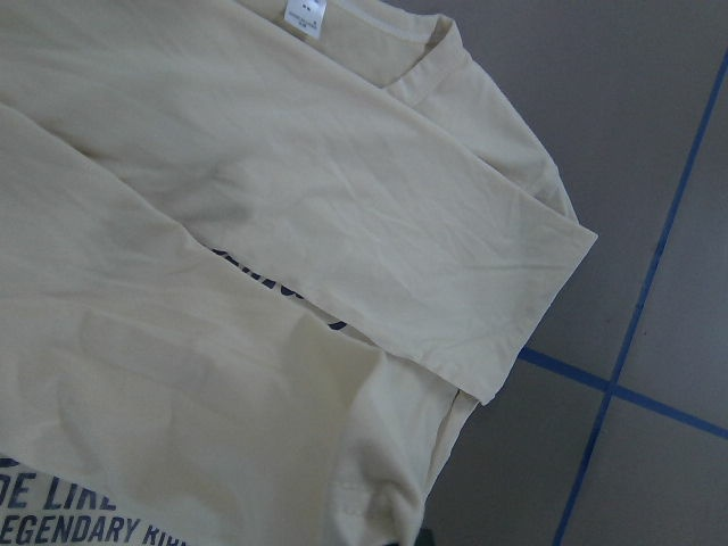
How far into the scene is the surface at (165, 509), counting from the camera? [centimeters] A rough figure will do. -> 26cm
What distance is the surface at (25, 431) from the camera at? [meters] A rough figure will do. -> 0.24m
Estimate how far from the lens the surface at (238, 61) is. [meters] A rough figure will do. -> 0.26m
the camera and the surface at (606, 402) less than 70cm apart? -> yes
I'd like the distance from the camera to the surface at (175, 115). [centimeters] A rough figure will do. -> 25cm
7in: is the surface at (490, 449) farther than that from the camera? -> yes
